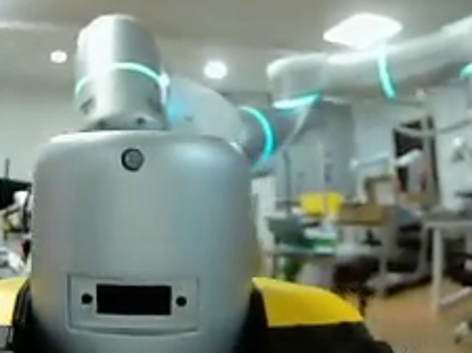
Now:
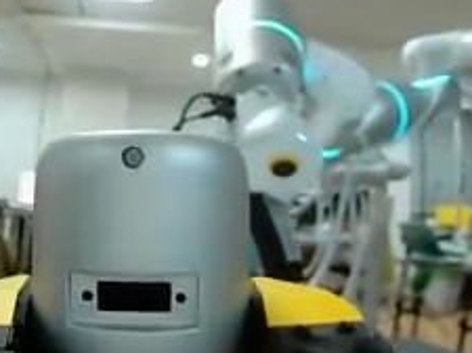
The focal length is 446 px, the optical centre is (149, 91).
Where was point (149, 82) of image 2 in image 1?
[8, 79]
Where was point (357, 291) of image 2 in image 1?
hidden
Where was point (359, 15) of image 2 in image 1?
[220, 13]
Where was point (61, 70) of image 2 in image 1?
out of view
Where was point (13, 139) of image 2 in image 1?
out of view
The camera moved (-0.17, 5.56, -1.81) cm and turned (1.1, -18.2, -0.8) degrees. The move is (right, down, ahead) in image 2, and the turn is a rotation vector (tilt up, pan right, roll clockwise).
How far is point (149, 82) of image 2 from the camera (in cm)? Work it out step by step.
Same point in image 1: (8, 79)
Lens distortion: too large to triangulate
Estimated depth ~ 505.4 cm
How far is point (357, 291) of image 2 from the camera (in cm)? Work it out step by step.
Same point in image 1: hidden, so can't triangulate
Estimated depth ~ 189.3 cm
